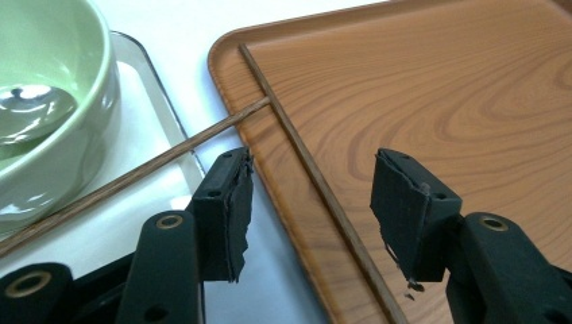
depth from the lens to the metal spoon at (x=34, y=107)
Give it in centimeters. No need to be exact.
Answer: approximately 14 cm
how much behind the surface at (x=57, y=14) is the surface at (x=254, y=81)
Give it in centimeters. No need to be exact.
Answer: approximately 6 cm
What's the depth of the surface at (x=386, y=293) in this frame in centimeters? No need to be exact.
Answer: approximately 14 cm
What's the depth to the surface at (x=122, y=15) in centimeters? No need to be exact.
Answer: approximately 21 cm
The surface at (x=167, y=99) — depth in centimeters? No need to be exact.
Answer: approximately 16 cm
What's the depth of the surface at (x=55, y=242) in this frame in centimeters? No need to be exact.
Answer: approximately 13 cm
